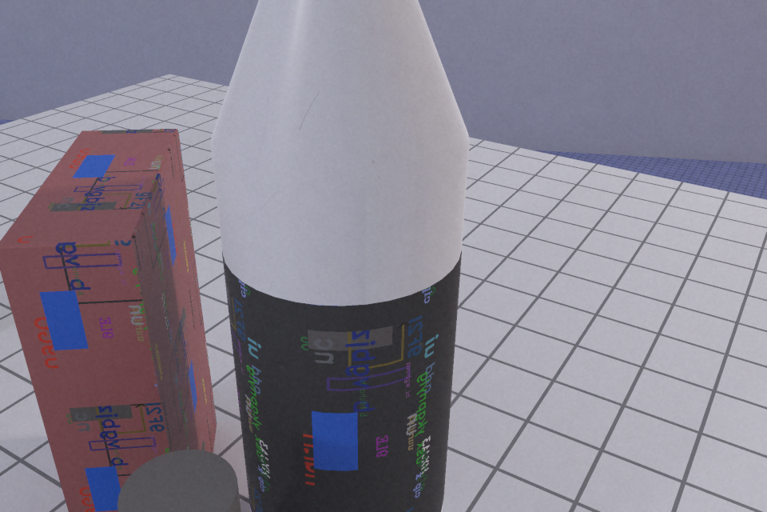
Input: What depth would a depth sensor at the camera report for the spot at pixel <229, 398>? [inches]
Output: I'd estimate 15.5 inches.
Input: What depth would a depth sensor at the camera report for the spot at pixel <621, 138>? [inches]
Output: I'd estimate 124.0 inches.
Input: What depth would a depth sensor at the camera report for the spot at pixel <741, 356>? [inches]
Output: I'd estimate 17.0 inches.
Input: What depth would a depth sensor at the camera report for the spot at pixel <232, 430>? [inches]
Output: I'd estimate 14.7 inches.
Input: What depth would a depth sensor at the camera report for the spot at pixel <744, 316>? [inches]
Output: I'd estimate 18.5 inches.
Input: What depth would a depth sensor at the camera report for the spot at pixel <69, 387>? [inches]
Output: I'd estimate 9.2 inches.
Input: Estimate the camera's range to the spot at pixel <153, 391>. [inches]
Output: It's about 9.4 inches away.
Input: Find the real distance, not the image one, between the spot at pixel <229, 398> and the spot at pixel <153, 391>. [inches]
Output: approx 6.2 inches
